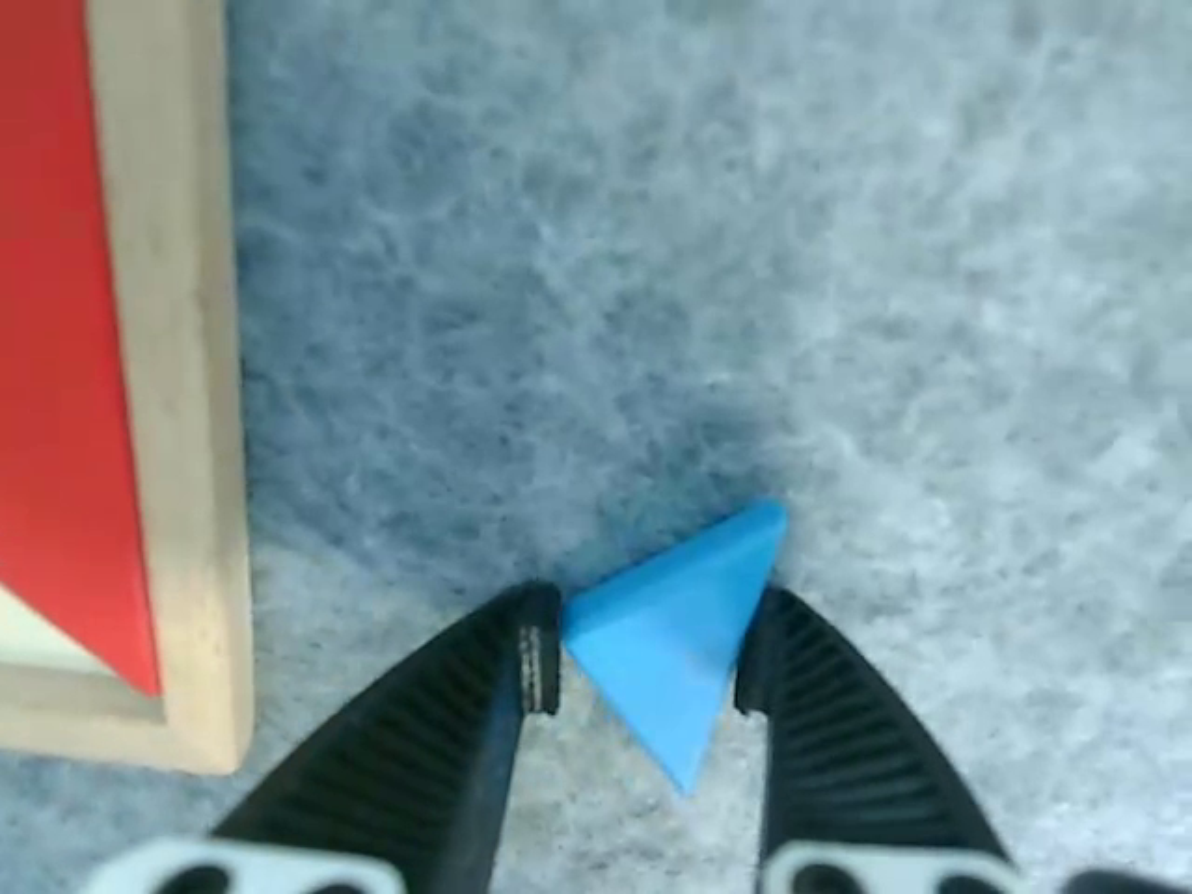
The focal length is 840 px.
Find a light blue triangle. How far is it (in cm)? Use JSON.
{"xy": [656, 634], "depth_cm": 10.8}
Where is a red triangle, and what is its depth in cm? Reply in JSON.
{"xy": [71, 559], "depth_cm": 10.6}
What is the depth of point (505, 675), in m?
0.103
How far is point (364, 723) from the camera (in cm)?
9.0
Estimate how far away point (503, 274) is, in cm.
9.6
